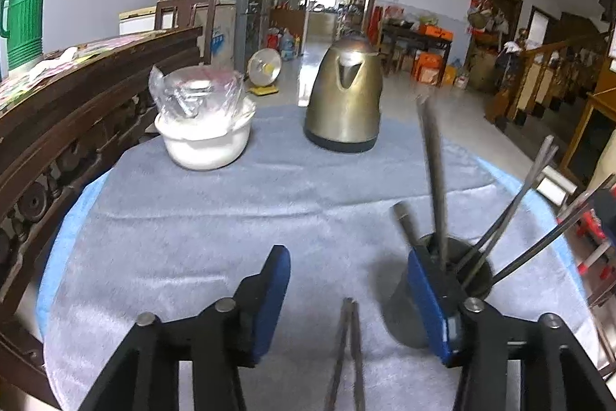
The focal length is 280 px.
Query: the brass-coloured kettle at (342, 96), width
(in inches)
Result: 5.3 in or so.
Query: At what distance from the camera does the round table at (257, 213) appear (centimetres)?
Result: It's roughly 37.3 cm from the lens.
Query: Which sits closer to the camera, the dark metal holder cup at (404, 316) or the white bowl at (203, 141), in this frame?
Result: The closer one is the dark metal holder cup.
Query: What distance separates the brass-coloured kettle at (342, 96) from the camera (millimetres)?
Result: Close to 486 mm.
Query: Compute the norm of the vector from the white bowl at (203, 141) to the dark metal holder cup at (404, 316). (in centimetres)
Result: About 35.9 cm, straight-line.
